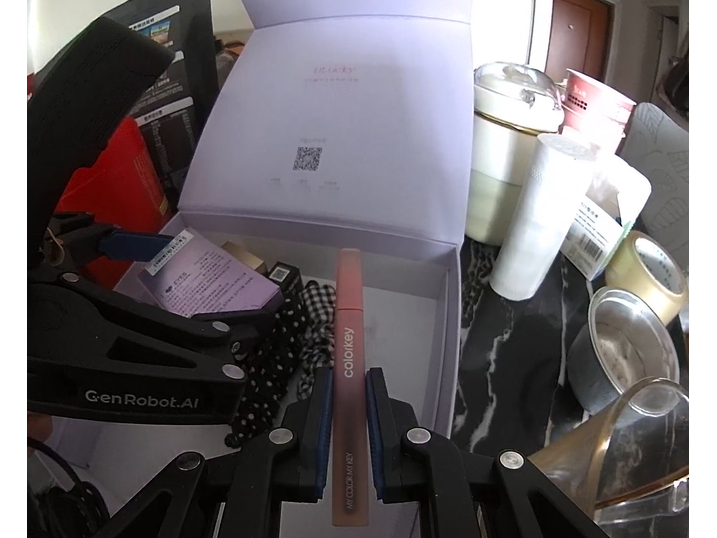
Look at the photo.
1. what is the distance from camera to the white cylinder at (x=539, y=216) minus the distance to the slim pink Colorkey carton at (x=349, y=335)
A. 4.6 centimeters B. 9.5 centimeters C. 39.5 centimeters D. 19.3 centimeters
A. 4.6 centimeters
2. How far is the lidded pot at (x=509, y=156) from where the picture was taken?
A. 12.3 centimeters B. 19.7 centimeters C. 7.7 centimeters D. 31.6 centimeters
B. 19.7 centimeters
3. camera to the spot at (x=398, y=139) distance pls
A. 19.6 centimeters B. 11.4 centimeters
A. 19.6 centimeters
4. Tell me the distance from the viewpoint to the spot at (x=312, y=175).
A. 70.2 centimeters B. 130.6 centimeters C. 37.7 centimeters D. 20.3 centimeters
D. 20.3 centimeters
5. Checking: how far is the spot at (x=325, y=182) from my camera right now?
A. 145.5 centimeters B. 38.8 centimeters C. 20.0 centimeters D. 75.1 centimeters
C. 20.0 centimeters
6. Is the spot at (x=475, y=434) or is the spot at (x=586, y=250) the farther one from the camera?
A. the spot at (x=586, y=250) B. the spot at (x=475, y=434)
A. the spot at (x=586, y=250)
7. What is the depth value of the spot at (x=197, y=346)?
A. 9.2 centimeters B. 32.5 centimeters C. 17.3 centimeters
A. 9.2 centimeters
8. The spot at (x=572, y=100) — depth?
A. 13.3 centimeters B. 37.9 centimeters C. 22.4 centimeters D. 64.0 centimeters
C. 22.4 centimeters
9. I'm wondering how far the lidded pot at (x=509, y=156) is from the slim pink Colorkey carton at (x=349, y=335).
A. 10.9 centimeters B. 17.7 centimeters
B. 17.7 centimeters
